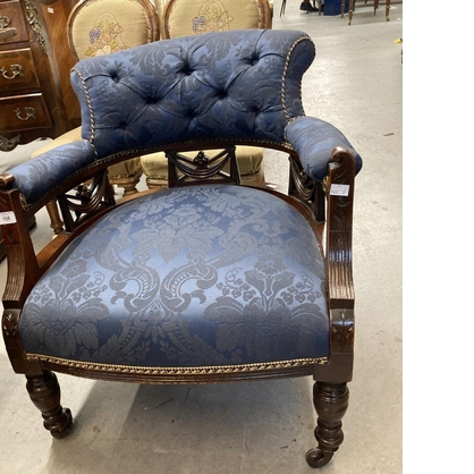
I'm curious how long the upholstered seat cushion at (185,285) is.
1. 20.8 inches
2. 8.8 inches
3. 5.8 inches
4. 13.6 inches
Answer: 1
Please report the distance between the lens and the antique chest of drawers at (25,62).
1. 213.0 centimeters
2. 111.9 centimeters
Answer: 1
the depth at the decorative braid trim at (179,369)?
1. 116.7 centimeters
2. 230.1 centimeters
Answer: 1
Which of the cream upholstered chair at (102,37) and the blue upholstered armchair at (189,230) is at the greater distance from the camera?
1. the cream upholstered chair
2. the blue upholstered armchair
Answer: 1
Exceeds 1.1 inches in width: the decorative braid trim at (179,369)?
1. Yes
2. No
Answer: 2
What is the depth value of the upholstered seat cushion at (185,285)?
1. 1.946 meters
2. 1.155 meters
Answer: 2
